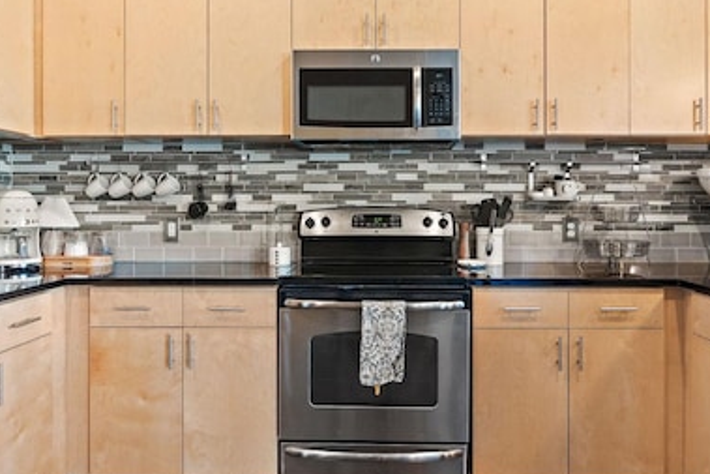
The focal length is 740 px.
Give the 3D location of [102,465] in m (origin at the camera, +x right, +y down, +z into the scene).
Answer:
(-0.98, 0.88, 2.91)

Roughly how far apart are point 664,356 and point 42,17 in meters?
2.87

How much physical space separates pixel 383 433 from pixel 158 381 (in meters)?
0.89

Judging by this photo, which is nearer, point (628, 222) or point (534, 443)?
point (534, 443)

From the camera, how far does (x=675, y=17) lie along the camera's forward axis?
3026 millimetres

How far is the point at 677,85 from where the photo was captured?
9.96ft

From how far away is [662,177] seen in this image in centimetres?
339

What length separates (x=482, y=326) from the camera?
2832mm

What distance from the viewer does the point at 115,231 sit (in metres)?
3.52

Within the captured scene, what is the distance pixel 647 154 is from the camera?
11.1 feet

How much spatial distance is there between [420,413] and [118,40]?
1.97m

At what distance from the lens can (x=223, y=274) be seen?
297 cm

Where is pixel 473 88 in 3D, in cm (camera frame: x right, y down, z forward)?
(49, -62, 307)

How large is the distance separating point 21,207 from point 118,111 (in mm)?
554

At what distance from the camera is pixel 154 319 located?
9.51 feet

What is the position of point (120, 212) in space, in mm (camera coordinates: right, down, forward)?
(-1095, -115, 3510)

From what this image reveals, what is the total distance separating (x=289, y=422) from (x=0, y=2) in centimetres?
195

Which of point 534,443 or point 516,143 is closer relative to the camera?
point 534,443

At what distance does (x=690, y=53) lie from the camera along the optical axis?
3.03 meters

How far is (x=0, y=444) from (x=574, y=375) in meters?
2.02
